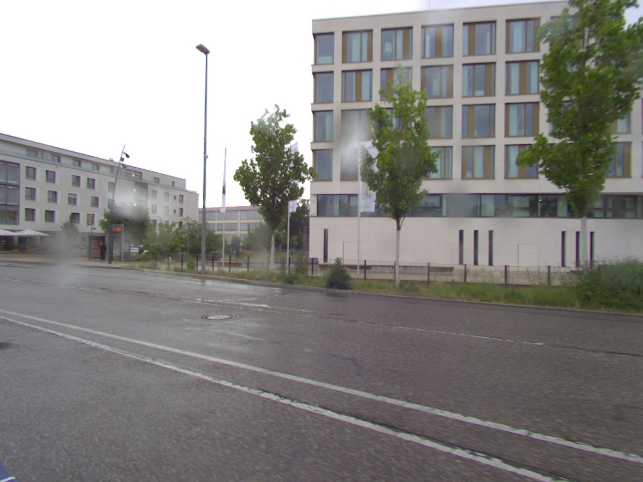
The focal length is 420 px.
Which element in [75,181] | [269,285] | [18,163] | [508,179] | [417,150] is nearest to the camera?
[417,150]

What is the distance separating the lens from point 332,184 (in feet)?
116

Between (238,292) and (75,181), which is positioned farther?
(75,181)

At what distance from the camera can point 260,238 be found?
70.5 m

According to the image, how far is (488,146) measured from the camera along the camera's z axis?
34.0 meters

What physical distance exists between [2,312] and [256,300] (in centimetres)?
586

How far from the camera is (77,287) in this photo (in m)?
14.2

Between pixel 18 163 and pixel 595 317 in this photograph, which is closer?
pixel 595 317

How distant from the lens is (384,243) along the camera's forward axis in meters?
34.7

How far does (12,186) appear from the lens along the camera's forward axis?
5735 cm

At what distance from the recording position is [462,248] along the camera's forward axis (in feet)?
113

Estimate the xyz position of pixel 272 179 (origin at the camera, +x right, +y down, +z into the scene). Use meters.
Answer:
(-1.80, -2.19, 15.18)

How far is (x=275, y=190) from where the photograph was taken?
1563 centimetres

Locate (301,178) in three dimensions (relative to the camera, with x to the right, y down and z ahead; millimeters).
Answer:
(-777, -2421, 16544)

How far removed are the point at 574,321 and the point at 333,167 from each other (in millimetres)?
27223

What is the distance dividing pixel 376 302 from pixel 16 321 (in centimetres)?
782

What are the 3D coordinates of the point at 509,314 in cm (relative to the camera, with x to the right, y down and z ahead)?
(384, 146, 874)

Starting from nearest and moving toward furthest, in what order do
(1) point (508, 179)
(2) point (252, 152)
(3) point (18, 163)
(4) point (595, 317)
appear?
(4) point (595, 317)
(2) point (252, 152)
(1) point (508, 179)
(3) point (18, 163)

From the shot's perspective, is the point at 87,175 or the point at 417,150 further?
the point at 87,175

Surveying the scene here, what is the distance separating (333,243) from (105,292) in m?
23.7

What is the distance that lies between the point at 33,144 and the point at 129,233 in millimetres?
33118

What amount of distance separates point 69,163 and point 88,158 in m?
3.39

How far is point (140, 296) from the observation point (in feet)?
39.8
